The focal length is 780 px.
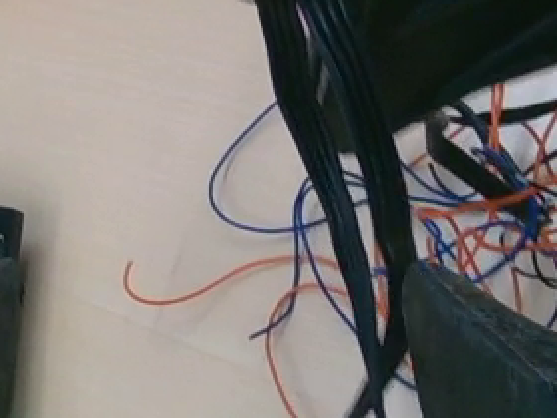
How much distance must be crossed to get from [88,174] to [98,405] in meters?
0.120

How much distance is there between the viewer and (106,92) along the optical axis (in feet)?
1.386

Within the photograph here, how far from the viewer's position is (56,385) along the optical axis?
1.261 ft

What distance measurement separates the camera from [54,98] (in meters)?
0.435

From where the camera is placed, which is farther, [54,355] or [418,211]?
[54,355]

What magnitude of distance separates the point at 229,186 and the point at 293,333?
0.079 metres

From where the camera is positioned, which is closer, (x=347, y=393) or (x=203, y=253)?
(x=347, y=393)

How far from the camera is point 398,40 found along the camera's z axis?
0.135 meters

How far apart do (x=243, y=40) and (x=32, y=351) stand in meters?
0.193

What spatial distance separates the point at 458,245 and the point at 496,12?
20.9 centimetres

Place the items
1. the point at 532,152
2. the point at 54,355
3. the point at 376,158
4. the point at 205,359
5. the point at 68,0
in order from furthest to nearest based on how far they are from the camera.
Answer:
the point at 68,0, the point at 54,355, the point at 205,359, the point at 532,152, the point at 376,158

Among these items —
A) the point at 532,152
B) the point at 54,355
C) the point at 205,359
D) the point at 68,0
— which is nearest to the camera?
the point at 532,152

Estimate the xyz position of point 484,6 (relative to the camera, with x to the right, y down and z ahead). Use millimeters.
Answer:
(34, -34, 131)

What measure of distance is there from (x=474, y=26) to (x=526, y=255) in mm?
205

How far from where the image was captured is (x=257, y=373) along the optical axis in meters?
0.350

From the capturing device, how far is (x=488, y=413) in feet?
0.329

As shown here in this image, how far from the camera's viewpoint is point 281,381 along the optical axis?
1.134 feet

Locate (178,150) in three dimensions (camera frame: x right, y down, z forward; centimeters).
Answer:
(-5.2, -3.0, 39.6)

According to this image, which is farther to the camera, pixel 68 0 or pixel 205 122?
pixel 68 0

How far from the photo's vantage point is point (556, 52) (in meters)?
0.136

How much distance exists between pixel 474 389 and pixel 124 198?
0.314m

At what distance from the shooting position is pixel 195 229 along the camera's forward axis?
38.0 cm

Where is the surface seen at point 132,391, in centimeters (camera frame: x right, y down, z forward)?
(-7.0, 8.6, 36.9)
